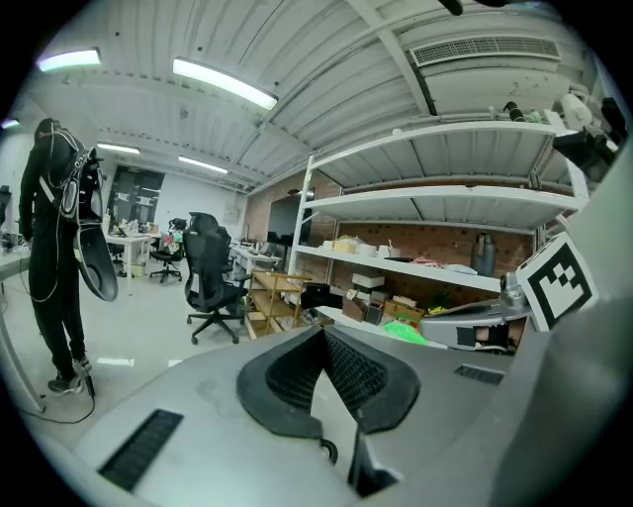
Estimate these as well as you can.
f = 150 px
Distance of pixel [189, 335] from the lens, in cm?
The z-distance from the camera to pixel [189, 335] is 107.5 centimetres.
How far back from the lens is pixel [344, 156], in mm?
Pixel [344, 156] sits 1126 millimetres from the camera.
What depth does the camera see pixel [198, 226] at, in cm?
The camera sees pixel [198, 226] at a depth of 99.1 centimetres.
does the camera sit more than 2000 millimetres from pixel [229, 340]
No
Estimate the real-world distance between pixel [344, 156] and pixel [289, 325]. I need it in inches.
A string stretched from pixel [344, 156] to pixel [289, 325] would measure 66.5 inches.
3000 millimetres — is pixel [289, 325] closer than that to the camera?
Yes
